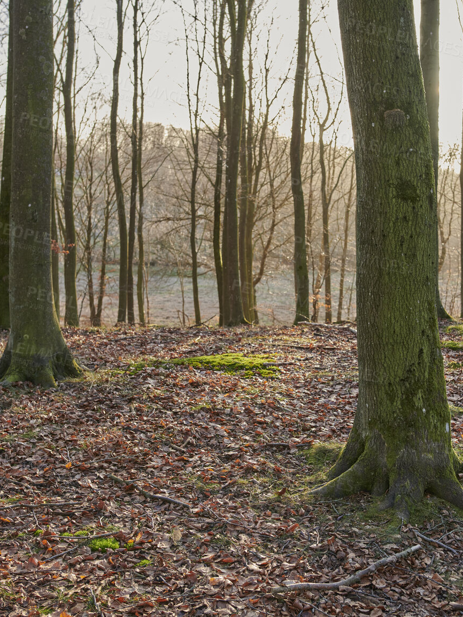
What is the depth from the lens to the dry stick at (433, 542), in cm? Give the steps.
Edge pixels: (412, 531), (458, 553)
True span across the line of sight ≈ 36.4 cm
Span in the image = √((458 − 412)² + (553 − 531)²) = 51 px
Focal length ≈ 540 px
Depth = focal length × true span ÷ span in the image = 540 × 36.4 ÷ 51 = 385.4 cm
